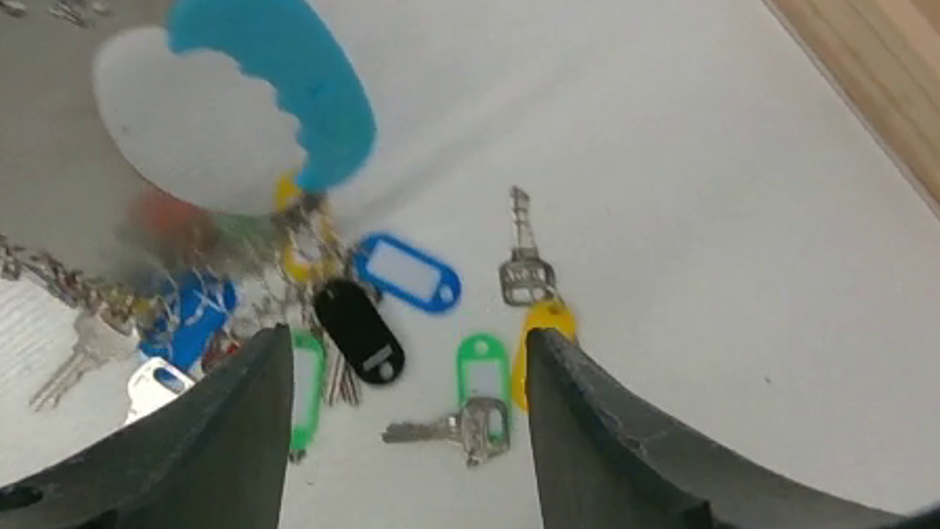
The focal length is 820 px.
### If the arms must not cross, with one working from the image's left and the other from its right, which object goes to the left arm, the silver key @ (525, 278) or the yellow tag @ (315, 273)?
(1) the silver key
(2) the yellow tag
(2) the yellow tag

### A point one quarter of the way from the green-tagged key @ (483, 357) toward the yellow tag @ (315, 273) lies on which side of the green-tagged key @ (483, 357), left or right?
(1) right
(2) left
(2) left

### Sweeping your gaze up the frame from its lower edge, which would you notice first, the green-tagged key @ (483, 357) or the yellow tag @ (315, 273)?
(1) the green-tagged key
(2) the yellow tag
(1) the green-tagged key

